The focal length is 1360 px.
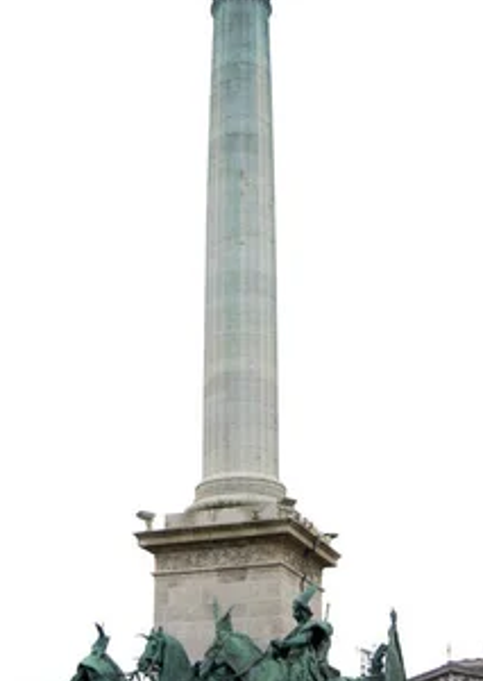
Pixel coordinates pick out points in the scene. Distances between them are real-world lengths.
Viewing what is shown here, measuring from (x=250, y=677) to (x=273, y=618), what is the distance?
382cm

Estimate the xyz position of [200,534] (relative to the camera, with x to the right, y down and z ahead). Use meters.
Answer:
(-0.98, 4.66, 32.75)

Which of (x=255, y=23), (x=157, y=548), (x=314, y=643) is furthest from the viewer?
(x=255, y=23)

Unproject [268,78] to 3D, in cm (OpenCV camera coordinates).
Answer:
(79, -756, 3939)

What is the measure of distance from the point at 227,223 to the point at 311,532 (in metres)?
8.92

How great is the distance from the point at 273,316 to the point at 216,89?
7.06m

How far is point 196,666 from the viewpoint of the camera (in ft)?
95.5

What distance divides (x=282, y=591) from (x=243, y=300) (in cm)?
834

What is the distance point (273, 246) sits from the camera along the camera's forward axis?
123 ft

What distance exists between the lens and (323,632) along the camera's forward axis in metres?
28.1

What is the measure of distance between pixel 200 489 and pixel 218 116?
10.9 m

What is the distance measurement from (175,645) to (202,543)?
12.3 ft

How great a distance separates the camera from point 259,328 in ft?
119

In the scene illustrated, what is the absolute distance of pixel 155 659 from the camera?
2896 centimetres

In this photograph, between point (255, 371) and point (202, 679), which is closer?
point (202, 679)

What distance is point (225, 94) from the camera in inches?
1525

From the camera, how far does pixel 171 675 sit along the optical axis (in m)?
29.0

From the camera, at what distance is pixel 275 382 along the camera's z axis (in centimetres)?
3634

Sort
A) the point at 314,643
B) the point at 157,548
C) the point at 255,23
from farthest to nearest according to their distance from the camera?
the point at 255,23 > the point at 157,548 > the point at 314,643

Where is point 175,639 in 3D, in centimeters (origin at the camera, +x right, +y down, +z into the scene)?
(-149, 674, 3080)

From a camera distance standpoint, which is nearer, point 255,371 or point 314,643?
point 314,643

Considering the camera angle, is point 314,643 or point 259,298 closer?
point 314,643

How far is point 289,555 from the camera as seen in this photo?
107 ft
